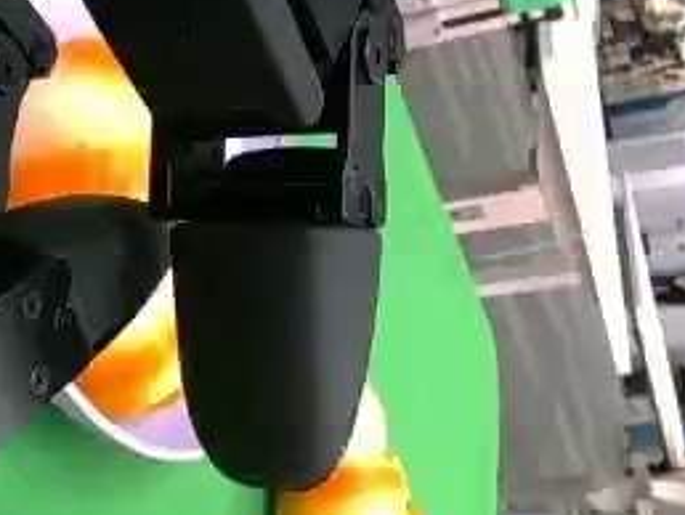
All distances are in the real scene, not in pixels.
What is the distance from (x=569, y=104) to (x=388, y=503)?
1127 mm

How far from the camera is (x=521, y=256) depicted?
2.53m

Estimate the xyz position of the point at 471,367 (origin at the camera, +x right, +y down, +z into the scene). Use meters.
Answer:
(0.091, 0.078, 0.773)

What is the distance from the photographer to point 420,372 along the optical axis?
646 millimetres

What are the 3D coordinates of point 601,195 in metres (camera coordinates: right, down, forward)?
(0.397, -0.100, 1.653)

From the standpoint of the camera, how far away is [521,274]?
8.325 feet

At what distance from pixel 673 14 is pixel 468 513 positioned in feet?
15.17

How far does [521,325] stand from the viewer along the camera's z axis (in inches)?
175.12

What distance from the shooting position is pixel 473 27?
117.5cm

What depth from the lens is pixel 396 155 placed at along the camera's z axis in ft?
2.20

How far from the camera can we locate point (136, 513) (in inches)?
12.53

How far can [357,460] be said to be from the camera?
0.41 m

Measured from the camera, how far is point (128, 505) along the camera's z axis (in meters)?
0.32

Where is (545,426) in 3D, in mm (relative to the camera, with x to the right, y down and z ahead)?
(821, 684, 4436)
